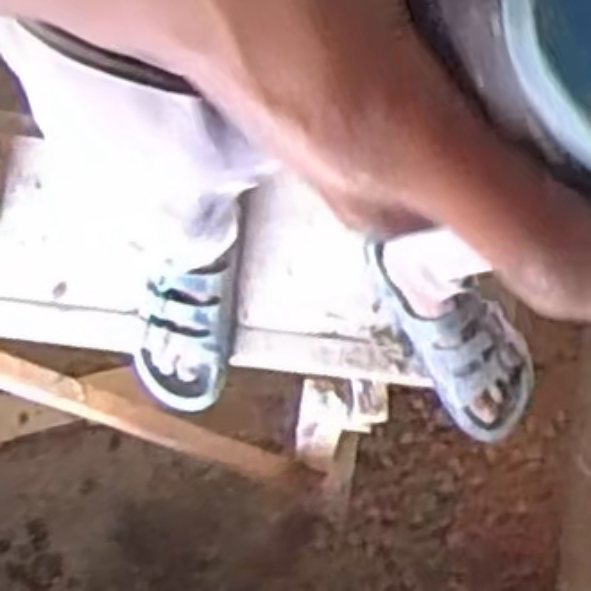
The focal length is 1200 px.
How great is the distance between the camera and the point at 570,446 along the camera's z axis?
7.752 feet

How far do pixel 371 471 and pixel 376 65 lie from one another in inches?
84.65

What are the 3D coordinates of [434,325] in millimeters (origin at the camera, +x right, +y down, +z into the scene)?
(157, 32, 1378)

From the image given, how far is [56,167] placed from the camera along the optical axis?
1.457 m

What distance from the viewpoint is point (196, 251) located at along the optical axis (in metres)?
1.340

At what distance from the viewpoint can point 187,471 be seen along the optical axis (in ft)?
8.573

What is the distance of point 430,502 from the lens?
2.341m

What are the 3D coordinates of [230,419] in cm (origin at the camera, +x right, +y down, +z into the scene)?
(-11.6, 21.7, 214.5)

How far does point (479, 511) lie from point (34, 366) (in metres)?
1.102

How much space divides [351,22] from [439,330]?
3.876 ft

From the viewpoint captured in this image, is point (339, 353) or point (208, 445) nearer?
point (339, 353)

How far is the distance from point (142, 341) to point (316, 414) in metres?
0.254

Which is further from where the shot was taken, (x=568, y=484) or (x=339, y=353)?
(x=568, y=484)

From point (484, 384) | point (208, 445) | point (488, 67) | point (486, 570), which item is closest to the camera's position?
point (488, 67)

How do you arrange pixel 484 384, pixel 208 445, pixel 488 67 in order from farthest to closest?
pixel 208 445
pixel 484 384
pixel 488 67

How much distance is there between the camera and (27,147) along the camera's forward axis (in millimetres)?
1470

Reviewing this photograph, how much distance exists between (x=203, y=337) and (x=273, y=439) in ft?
2.940

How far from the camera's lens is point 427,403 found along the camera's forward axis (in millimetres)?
2371

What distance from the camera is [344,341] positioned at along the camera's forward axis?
144.0 cm

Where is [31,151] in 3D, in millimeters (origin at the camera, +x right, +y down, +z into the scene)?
(-327, -178, 1469)

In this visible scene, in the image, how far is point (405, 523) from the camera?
7.589ft

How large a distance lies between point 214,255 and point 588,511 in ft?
3.763

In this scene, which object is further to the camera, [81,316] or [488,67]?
[81,316]
